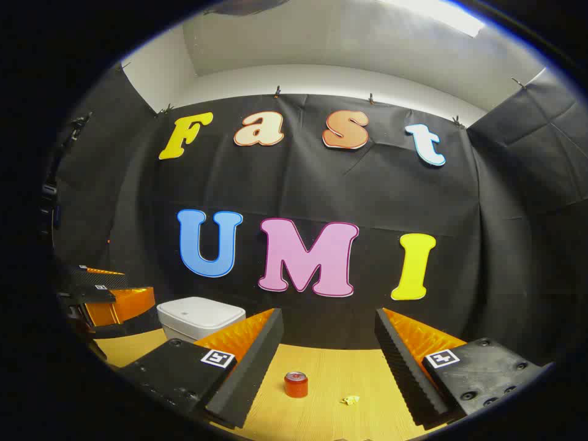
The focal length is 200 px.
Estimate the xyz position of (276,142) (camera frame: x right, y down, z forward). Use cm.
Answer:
(-8.4, -37.9, 78.0)

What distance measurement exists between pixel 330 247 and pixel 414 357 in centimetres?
63.1

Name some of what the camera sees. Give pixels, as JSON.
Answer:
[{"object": "can", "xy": [296, 384]}]

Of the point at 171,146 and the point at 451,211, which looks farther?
the point at 171,146

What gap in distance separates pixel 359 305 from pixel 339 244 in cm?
29.1

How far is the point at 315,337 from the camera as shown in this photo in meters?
0.682

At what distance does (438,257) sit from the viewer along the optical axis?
63.0 centimetres

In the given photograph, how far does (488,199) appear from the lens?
22.96 inches

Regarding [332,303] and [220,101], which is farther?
[220,101]

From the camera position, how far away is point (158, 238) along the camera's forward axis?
74.6 cm

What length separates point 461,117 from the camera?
751 millimetres

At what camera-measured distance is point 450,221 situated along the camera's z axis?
0.641 metres

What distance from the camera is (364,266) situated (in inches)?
26.31

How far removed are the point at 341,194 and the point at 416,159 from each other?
40.1cm

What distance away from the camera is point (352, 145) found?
2.431 ft

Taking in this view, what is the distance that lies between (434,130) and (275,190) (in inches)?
34.65

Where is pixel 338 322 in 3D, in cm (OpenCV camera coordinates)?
(16.3, 46.3, 66.9)
